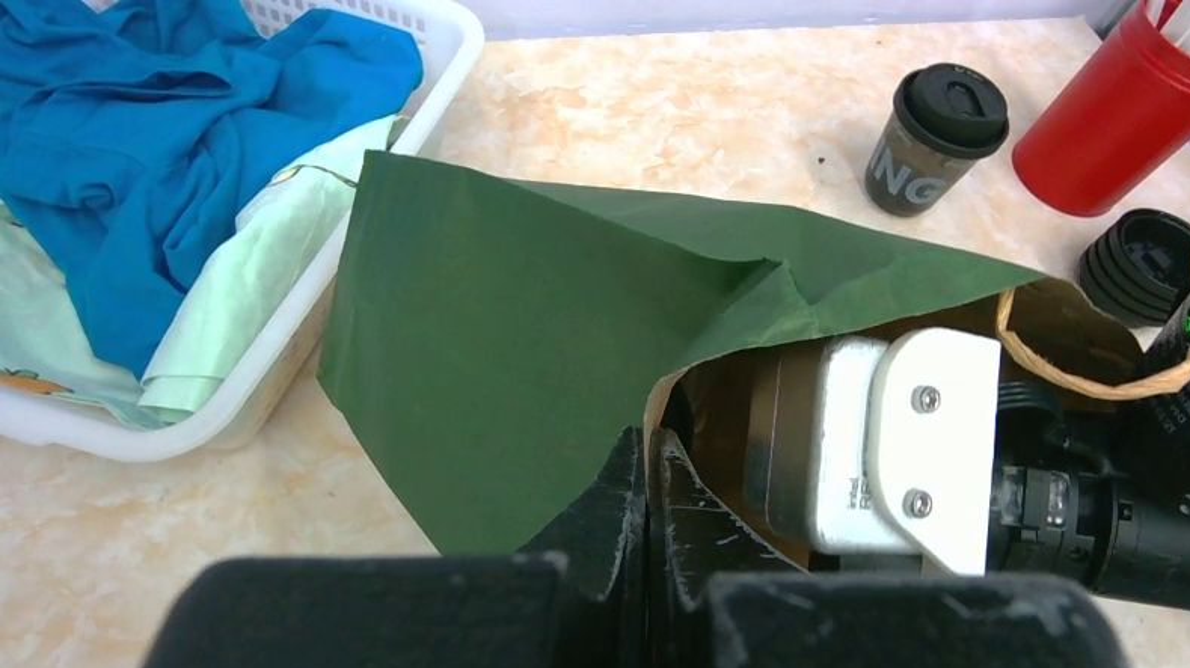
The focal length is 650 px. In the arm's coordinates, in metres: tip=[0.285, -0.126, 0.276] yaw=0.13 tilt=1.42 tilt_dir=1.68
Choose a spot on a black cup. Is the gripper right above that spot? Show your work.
Black cup: at (947, 121)
Where the gripper would land: (580, 630)
Offset right in the image ≈ 0.237 m
Offset up in the image ≈ 0.330 m
Image right, in the arm's axes = (cos(yaw), sin(yaw)) = (cos(0.13), sin(0.13)) = (0.992, 0.130)
Image up, in the arm's axes = (-sin(yaw), cos(yaw)) = (-0.130, 0.992)
Move = offset right × image right + offset up × image up = 0.237 × (0.992, 0.130) + 0.330 × (-0.130, 0.992) = (0.192, 0.358) m
Target = tip + move = (0.285, -0.126) + (0.192, 0.358) = (0.477, 0.232) m
Distance to move = √(0.192² + 0.358²) = 0.406 m
Lined up (within 0.02 m)? 0.406 ≥ 0.02, so no
